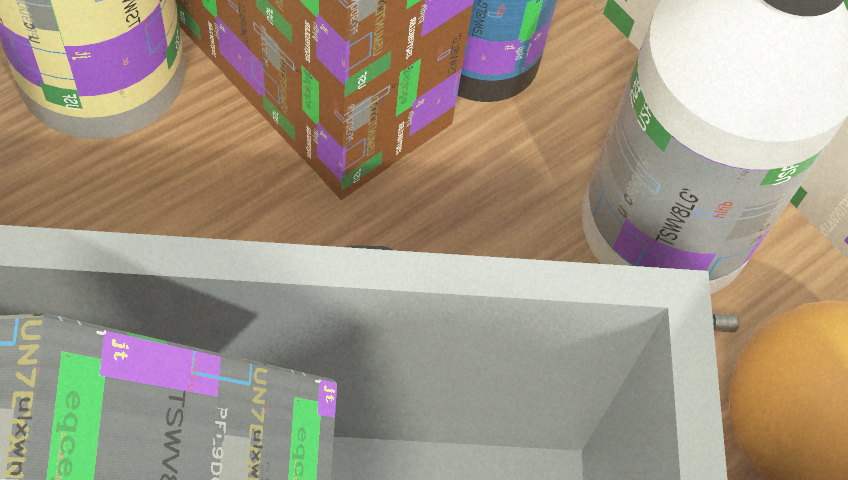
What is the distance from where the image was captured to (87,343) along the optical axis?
0.669 ft

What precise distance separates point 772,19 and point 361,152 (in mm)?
161

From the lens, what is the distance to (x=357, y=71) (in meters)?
0.391

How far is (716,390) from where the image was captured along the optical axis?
0.993 ft

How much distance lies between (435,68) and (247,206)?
0.295 ft

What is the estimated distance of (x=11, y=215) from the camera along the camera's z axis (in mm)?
445

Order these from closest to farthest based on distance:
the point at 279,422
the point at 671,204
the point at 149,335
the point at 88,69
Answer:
the point at 279,422 < the point at 149,335 < the point at 671,204 < the point at 88,69

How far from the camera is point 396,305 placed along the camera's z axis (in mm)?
317

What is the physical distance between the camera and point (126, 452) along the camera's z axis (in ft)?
0.691

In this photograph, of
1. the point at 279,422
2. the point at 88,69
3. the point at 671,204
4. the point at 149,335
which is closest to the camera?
the point at 279,422

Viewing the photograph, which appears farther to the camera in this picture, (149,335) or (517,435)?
(517,435)

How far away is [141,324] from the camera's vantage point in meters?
0.333

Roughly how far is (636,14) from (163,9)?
24.80 inches

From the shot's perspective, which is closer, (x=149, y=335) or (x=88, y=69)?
(x=149, y=335)

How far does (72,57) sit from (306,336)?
0.152 m

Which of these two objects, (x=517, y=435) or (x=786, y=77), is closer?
(x=786, y=77)

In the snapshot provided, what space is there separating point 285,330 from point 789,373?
16.1 cm

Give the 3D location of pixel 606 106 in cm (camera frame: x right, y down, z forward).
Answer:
(7.5, -5.5, 49.0)

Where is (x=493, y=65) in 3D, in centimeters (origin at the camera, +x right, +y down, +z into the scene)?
(2.7, -6.8, 46.4)

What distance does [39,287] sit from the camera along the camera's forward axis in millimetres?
314

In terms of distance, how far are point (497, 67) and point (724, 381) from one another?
0.147 m

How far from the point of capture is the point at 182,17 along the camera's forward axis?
48.2cm

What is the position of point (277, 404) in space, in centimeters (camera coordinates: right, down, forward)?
(-3.1, 3.5, 25.2)
